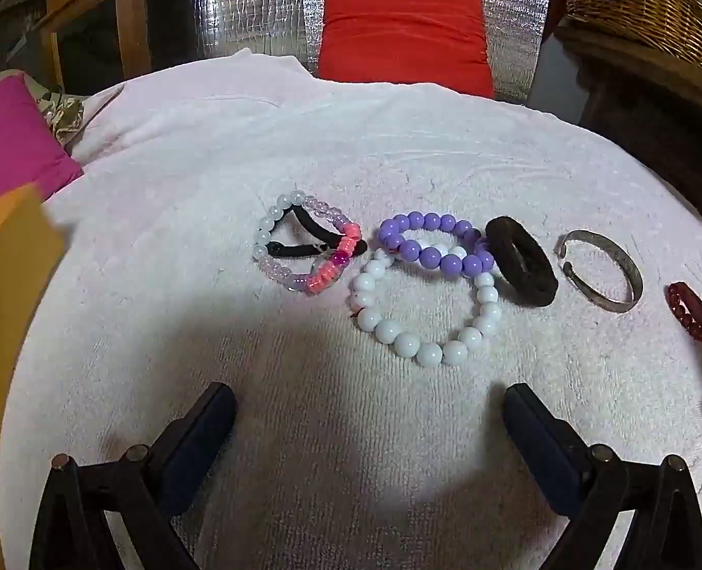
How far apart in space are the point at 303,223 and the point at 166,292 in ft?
0.257

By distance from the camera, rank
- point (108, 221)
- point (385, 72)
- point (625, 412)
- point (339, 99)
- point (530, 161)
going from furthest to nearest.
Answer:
point (385, 72) → point (339, 99) → point (530, 161) → point (108, 221) → point (625, 412)

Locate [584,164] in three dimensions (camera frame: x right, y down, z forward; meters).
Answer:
(0.269, -0.145, 0.272)

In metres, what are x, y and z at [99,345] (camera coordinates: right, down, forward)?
(-0.126, 0.028, 0.117)

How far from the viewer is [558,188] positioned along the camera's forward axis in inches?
8.34

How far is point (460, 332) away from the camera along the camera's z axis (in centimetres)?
11.9

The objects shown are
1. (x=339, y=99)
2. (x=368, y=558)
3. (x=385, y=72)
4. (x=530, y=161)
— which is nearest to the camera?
(x=368, y=558)

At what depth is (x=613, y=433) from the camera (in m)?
0.084

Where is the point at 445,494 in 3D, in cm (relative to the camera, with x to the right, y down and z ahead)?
(2.9, 6.6, 8.0)

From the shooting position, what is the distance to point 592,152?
31.7 cm

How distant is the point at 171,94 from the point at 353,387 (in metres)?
0.530

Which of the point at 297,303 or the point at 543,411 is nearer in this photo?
the point at 543,411

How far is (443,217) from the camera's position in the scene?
0.165m

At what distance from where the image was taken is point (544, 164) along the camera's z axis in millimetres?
245

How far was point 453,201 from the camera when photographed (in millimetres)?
184

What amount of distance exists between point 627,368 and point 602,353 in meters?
0.018

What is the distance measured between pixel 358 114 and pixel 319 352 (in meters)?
0.299

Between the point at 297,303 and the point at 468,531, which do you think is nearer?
the point at 468,531

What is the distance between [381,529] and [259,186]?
20.1 cm

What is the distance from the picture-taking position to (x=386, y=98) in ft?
1.257

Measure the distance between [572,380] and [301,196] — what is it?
0.573 feet

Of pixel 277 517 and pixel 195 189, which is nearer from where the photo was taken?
pixel 277 517

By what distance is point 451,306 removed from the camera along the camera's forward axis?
131 mm
